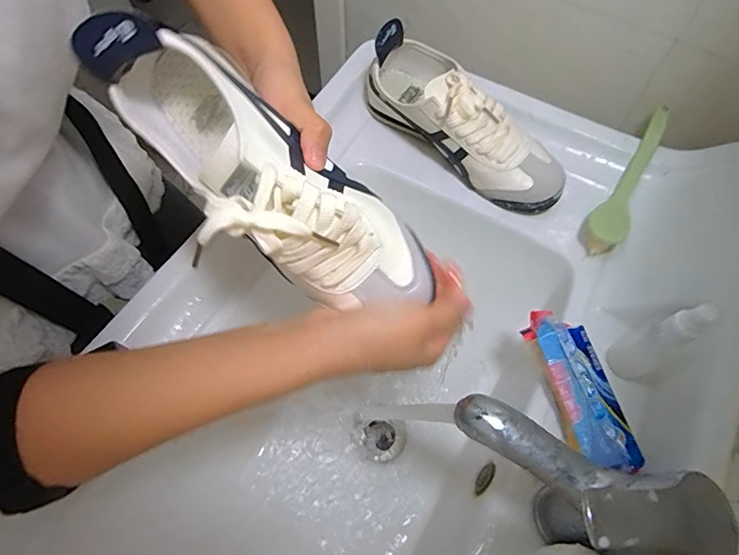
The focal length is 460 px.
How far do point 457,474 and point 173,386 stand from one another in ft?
1.111

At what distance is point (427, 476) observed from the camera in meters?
0.501

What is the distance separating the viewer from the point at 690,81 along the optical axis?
53.0 cm

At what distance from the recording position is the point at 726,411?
1.138ft

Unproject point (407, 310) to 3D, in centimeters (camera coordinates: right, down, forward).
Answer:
(2.4, 2.1, 29.6)

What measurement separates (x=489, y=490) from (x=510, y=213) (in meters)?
0.286

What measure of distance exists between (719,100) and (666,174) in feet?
0.383

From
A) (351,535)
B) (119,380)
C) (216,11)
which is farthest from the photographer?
(351,535)

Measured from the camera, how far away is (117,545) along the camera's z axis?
0.397m

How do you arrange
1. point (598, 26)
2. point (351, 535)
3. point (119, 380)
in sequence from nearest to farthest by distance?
point (119, 380) → point (351, 535) → point (598, 26)

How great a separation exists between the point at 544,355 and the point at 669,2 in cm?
40.3

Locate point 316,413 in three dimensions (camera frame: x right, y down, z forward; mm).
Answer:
(-61, 157, 532)

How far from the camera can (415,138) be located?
0.553 metres

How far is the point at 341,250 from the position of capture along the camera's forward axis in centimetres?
30.3

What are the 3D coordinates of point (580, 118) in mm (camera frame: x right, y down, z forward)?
(248, -187, 543)

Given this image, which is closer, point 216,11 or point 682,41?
point 216,11

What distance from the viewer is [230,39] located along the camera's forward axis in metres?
0.350

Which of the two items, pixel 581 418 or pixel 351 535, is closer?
pixel 581 418

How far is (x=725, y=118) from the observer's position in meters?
0.528

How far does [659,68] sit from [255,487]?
65.3 cm

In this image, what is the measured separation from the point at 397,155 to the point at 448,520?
413 millimetres

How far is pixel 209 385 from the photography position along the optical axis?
266mm

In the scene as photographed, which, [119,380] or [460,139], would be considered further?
[460,139]
